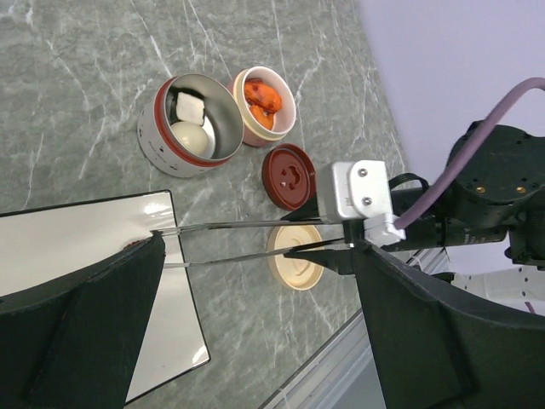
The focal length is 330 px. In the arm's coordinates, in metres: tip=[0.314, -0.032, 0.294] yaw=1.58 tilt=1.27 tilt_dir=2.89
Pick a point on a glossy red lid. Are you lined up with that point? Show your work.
Glossy red lid: pixel (288, 174)
Where the gripper would land, going straight down: (98, 279)
Offset right in the picture ≈ 0.273 m
Offset up in the picture ≈ 0.195 m
Picture right, in the arm's axes = (cos(yaw), sin(yaw)) = (cos(1.58), sin(1.58)) = (-0.009, 1.000)
Picture up, in the arm's axes = (-sin(yaw), cos(yaw)) = (-1.000, -0.009)
Move = offset right × picture right + offset up × picture up = 0.273 × (-0.009, 1.000) + 0.195 × (-1.000, -0.009) = (-0.197, 0.271) m
New position = tip + move = (0.314, -0.032) + (-0.197, 0.271) = (0.117, 0.239) m
Length of the move = √((-0.197)² + 0.271²) = 0.335 m
Lined up (within 0.02 m)? 0.335 ≥ 0.02, so no
